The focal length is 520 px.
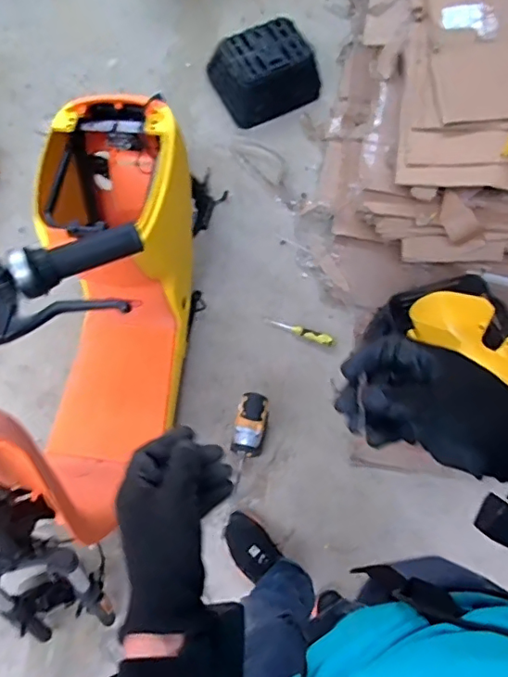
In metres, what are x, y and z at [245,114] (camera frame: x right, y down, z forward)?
(-0.028, -0.705, 1.647)

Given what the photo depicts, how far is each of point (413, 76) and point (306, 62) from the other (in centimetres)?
46.3

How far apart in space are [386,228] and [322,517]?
75.1 cm

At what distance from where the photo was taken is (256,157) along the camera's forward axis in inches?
63.65

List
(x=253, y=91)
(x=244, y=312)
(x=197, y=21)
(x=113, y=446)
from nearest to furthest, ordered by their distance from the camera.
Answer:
(x=113, y=446) < (x=244, y=312) < (x=253, y=91) < (x=197, y=21)

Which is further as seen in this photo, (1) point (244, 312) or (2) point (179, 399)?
(1) point (244, 312)

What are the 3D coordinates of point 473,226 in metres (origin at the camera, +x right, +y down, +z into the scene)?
(0.550, -0.280, 1.313)

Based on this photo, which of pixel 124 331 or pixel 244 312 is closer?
pixel 124 331

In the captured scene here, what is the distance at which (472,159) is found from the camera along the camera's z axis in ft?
4.001

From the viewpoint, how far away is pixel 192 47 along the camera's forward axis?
1.734 meters

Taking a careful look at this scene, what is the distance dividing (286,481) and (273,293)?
0.522 meters

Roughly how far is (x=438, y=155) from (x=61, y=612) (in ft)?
4.474

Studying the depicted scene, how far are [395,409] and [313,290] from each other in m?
1.107

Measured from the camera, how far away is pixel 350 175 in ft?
5.258

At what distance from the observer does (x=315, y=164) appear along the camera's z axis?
5.323 feet

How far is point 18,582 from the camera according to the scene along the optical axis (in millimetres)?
1111

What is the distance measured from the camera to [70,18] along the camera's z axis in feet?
5.849

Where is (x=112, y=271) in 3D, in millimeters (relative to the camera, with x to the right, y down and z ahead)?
(-313, -149, 1158)

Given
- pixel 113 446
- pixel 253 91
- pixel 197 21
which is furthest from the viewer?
pixel 197 21

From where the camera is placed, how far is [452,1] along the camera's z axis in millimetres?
1380

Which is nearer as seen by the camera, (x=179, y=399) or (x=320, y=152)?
(x=179, y=399)

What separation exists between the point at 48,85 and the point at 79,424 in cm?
115.5

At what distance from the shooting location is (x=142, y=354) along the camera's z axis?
1.237 m
